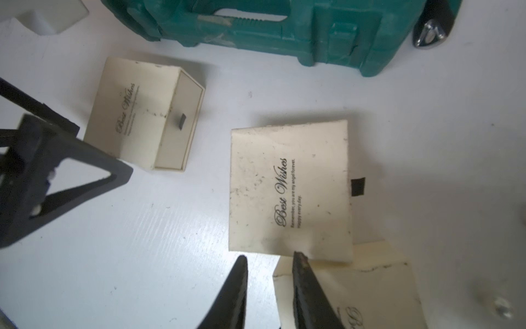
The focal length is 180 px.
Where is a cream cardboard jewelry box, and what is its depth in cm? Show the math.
Position in the image: (145, 112)
Edges: (95, 99), (195, 127)
Size in pixels = √((195 − 95)² + (127 − 99)²) = 104 px
True size ≈ 8.8 cm
Depth = focal length × true size / size in pixels = 180 × 8.8 / 104 = 15.2 cm
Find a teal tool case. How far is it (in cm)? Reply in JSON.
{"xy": [353, 33], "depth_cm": 10.9}
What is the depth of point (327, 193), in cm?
11.1
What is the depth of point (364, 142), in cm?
14.0
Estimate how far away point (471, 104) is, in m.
0.128
